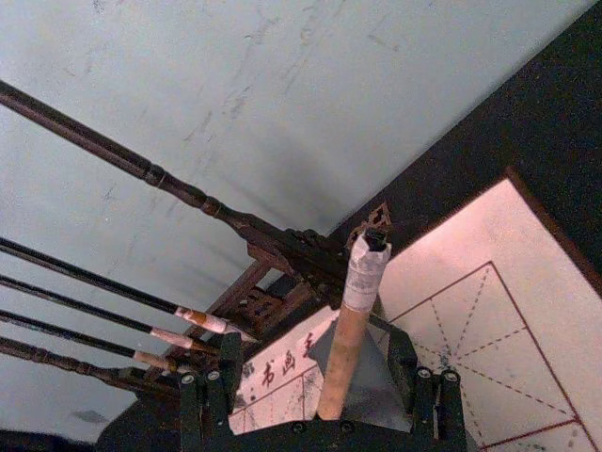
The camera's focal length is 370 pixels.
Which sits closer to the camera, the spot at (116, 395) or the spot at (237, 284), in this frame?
In this photo, of the spot at (116, 395) and the spot at (237, 284), the one closer to the camera is the spot at (237, 284).
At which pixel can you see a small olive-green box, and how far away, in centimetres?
There isn't a small olive-green box in this view.
